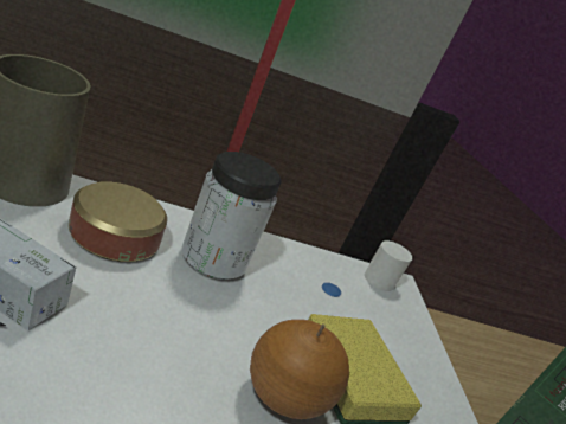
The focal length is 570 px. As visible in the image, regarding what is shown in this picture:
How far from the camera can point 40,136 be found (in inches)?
18.82

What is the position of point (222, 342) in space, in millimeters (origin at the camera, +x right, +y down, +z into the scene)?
(-50, 106, 452)

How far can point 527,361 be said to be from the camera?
615 mm

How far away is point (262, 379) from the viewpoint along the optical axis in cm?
38.6

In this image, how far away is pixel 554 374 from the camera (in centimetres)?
44.4

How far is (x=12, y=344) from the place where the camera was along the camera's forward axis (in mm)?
369

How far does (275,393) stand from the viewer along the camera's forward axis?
0.381 m

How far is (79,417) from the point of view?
341 millimetres

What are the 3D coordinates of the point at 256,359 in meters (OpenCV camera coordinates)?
(-0.019, 0.104, 0.394)

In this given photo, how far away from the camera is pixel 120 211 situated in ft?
1.621

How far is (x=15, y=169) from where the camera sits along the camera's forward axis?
488mm
